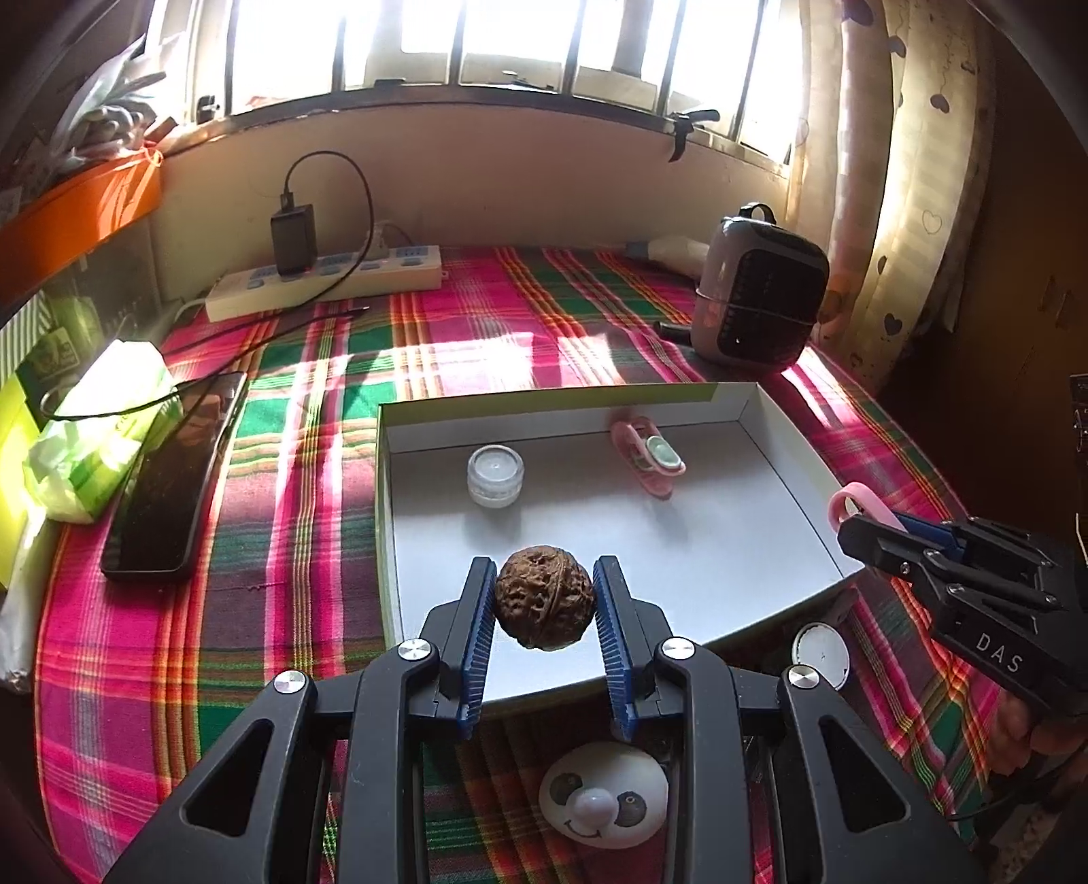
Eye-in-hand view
width (the small jar @ (x=496, y=470)) ... 1.0 inches
3D dist the small jar @ (x=496, y=470) to the walnut @ (x=545, y=600) ... 4.0 inches
larger camera distance the small jar @ (x=496, y=470) or the white smiley-face toy @ (x=606, y=793) ... the small jar
